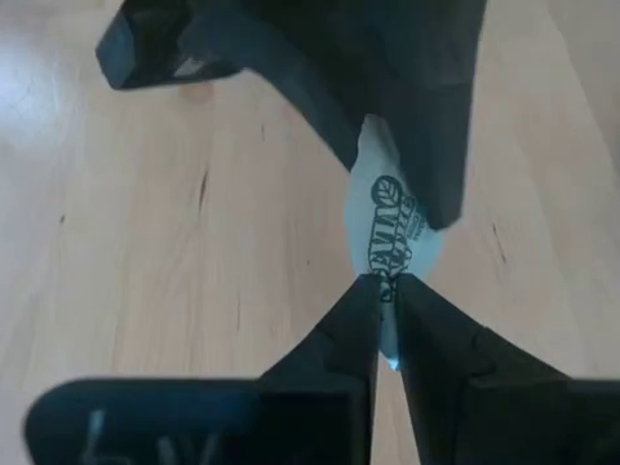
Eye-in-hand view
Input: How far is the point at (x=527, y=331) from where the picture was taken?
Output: 196 mm, roughly.
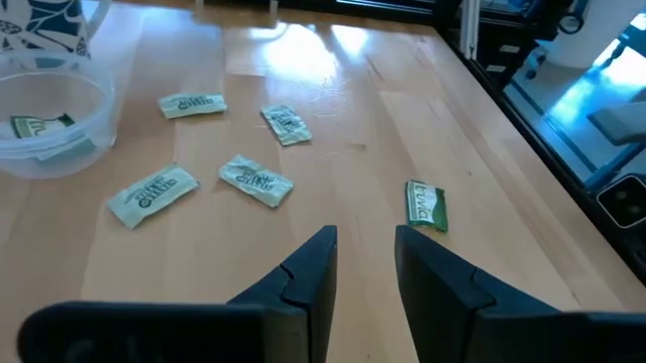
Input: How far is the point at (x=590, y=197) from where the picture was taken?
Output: 364 mm, roughly.
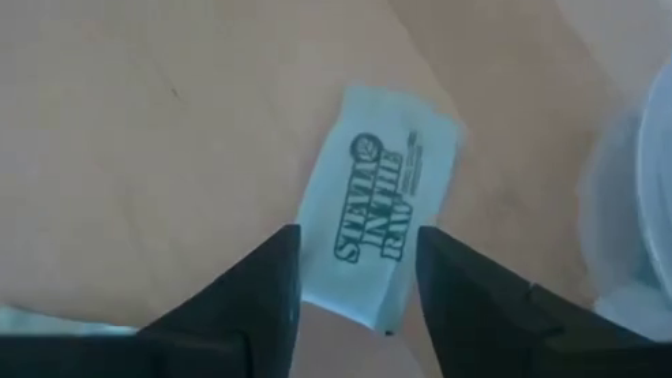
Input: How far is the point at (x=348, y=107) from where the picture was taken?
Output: 123 mm, roughly.
